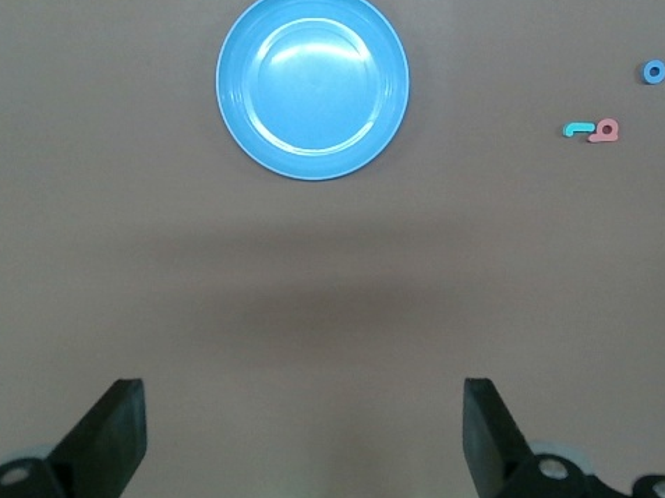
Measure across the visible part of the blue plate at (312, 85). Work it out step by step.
Actual size ≈ 19.6 cm
Edges: (218, 82), (407, 82)
Size in pixels = 407 − 218 = 189 px
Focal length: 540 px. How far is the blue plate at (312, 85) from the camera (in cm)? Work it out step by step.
Distance = focal length × actual size ÷ size in pixels = 540 × 19.6 ÷ 189 = 56.0 cm
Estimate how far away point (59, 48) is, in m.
0.560
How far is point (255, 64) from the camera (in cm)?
56.4
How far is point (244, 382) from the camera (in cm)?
62.6
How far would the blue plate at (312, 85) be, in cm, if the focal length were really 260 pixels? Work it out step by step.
Distance = focal length × actual size ÷ size in pixels = 260 × 19.6 ÷ 189 = 27.0 cm
